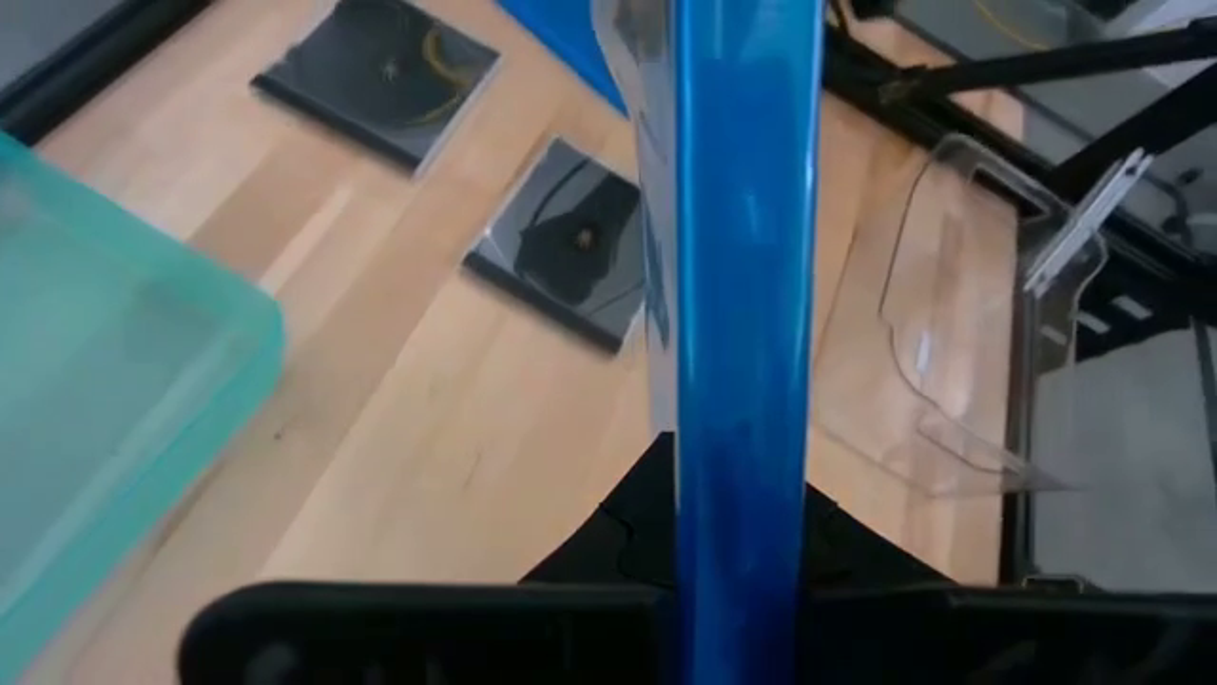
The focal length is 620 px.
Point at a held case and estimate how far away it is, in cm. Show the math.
Position in the image: (746, 286)
Opposite edges: (677, 342), (809, 342)
Size in the image = 809 - 677 = 132 px
Real size: about 1.3 cm
Depth = focal length * real size / size in the image = 620 * 1.3 / 132 = 6.1 cm
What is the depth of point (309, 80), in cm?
43.4
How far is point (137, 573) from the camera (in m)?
0.302
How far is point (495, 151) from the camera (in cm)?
47.0
